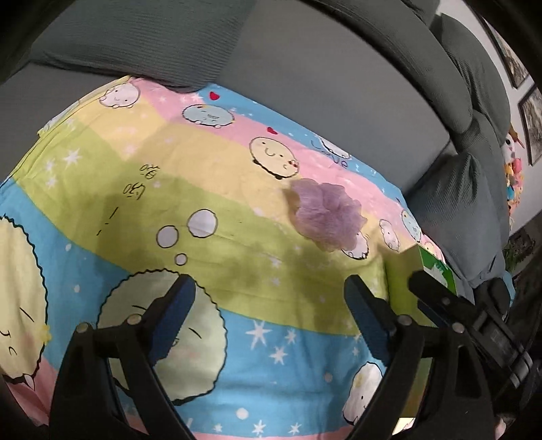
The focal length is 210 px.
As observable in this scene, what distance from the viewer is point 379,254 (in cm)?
32.0

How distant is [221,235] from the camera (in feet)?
0.68

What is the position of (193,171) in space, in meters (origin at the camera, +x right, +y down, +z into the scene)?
(-0.096, -0.061, 0.237)

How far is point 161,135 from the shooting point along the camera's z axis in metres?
0.25

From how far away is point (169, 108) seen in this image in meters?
0.29

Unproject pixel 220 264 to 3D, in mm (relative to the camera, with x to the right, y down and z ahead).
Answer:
(-49, 41, 189)

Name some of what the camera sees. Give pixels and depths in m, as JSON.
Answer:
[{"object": "patterned cloth", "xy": [237, 210], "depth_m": 0.234}]

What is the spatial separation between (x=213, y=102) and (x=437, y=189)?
66.9 centimetres

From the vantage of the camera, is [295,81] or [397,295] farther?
[295,81]

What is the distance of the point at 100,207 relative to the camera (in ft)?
0.51

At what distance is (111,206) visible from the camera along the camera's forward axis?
16.3cm

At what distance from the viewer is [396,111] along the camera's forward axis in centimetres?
44.6

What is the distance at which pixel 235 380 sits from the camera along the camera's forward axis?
0.13m

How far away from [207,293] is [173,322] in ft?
0.30

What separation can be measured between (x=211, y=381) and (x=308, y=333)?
4.33 inches

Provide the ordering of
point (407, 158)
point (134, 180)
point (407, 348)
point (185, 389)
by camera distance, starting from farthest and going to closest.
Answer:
1. point (407, 158)
2. point (134, 180)
3. point (185, 389)
4. point (407, 348)

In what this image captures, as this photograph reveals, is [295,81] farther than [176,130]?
Yes

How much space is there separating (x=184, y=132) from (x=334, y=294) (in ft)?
1.02
